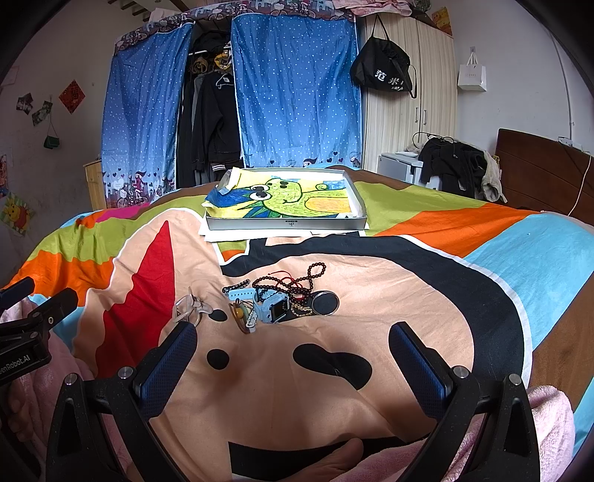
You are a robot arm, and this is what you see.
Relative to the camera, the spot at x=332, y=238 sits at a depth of 0.470 meters.
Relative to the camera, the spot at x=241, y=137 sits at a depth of 1.082 meters.
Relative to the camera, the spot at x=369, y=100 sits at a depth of 1.021 meters.
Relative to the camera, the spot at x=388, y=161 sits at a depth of 1.061 meters.
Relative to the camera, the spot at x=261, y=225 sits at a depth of 0.462 meters.
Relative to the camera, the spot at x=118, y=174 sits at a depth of 1.095 meters.
